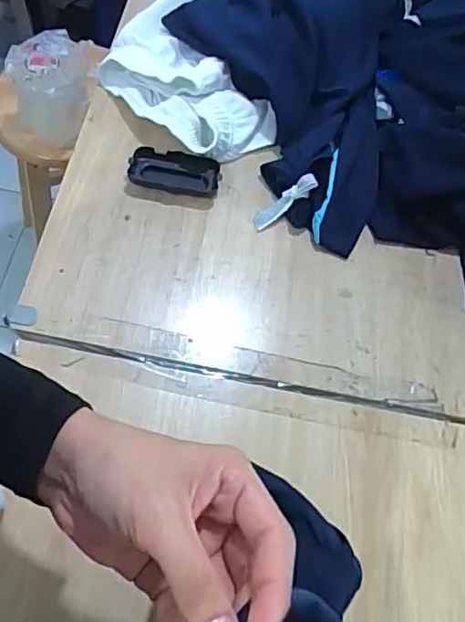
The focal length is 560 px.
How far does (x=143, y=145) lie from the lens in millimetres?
699

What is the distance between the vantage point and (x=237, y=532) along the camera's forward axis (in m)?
0.328

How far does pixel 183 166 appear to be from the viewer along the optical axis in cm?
69.4

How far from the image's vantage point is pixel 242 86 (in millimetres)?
723

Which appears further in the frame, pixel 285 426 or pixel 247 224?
pixel 247 224

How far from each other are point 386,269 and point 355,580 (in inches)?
12.73

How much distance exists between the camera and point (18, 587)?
0.501 m

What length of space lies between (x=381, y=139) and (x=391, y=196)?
2.94 inches

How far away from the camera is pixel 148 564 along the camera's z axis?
33.4 cm

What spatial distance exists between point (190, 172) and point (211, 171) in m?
0.028

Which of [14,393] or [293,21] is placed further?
[293,21]

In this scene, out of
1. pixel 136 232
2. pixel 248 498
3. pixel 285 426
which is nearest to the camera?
pixel 248 498

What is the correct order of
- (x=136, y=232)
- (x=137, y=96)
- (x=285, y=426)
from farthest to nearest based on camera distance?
(x=137, y=96), (x=136, y=232), (x=285, y=426)

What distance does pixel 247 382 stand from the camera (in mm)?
604

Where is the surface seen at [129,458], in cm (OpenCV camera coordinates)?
(-5.7, 7.9, 31.5)

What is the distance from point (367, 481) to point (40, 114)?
0.803 metres

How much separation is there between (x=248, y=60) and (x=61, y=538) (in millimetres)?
609

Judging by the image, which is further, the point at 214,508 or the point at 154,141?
the point at 154,141

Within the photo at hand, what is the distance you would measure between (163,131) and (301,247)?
0.227 metres

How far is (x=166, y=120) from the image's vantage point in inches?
26.91

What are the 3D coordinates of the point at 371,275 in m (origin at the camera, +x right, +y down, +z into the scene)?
(0.160, -0.044, 0.675)

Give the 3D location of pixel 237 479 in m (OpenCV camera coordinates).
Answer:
(0.001, 0.090, 0.324)

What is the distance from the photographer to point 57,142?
0.967 metres
